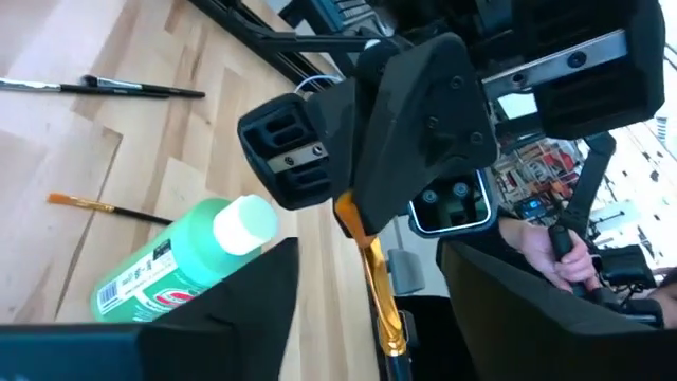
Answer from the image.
Which one is less deep in the scene, the surface at column 266, row 88 or the surface at column 482, row 286? the surface at column 482, row 286
I'm wondering how far the surface at column 474, row 348 is from the surface at column 52, row 64. [inches] roughly 15.3 inches
distance the surface at column 57, row 25 and the surface at column 266, row 88
[inches] roughly 10.7 inches
What's the distance to the surface at column 384, row 337 from the camera position (inches)? roughly 4.1 inches
So how far away from us is the surface at column 474, row 348 in this picture (inches)? roughly 3.5 inches
